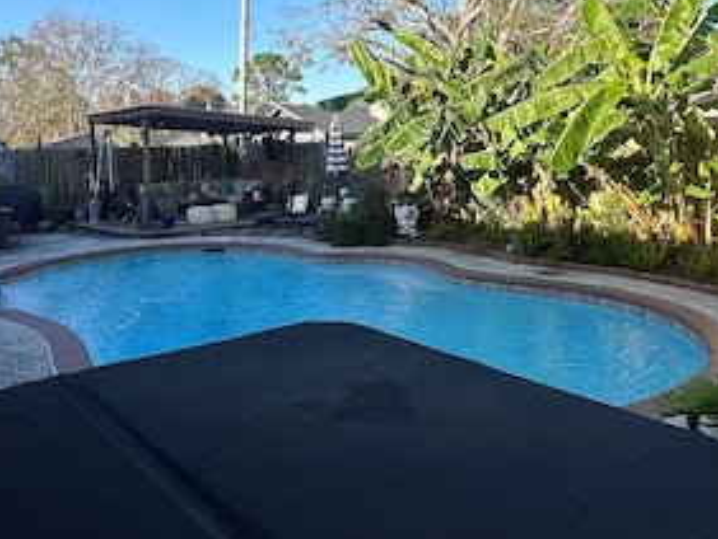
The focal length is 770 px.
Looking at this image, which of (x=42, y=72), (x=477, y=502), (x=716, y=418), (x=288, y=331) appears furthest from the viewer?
(x=42, y=72)

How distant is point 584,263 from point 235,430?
10443mm

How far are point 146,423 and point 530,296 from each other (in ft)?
30.3

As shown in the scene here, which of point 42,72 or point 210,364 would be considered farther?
point 42,72

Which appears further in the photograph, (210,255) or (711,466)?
(210,255)

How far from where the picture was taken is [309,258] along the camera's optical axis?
1425cm

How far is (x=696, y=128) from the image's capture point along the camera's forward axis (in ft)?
32.9

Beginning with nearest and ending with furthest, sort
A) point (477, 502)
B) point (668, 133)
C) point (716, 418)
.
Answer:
point (477, 502) → point (716, 418) → point (668, 133)

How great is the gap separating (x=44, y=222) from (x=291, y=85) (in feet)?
96.7

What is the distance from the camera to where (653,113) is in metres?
10.0

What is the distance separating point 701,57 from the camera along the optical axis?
29.7ft

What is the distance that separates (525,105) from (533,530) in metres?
9.46

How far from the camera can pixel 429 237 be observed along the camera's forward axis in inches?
574

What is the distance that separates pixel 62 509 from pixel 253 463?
406 millimetres

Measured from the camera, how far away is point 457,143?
13.7m

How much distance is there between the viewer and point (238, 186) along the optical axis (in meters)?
19.6

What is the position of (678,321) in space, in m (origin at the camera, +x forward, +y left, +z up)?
(8.58, -3.45, -0.51)

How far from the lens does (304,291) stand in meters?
12.6

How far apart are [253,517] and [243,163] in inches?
806

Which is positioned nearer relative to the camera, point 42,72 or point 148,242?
point 148,242

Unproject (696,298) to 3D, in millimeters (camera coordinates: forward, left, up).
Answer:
(9398, -4009, -288)

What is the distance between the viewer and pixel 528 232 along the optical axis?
1258cm

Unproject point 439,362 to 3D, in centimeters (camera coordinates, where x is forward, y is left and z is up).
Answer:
(260, -26, -29)
